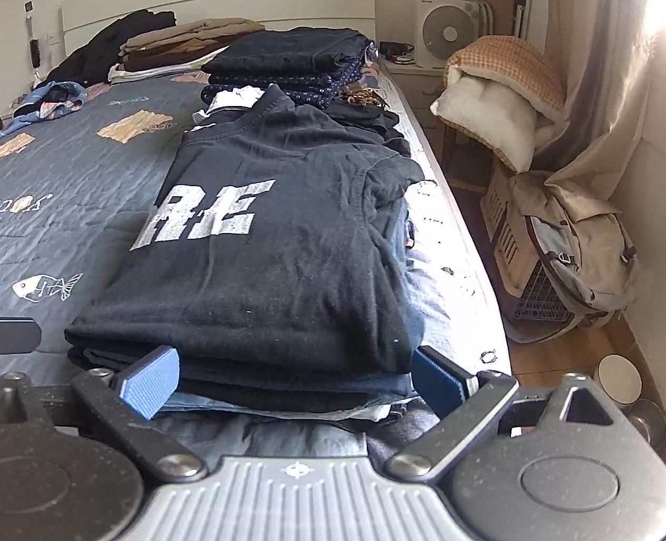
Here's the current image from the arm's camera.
the backpack seen at x=579, y=251 distance from viewpoint (m) ... 0.97
closer to viewer point x=546, y=512 vs point x=202, y=8 ... point x=546, y=512
point x=74, y=65 depth value (m) ... 1.30
viewer distance to point x=547, y=202 (m) ... 1.08
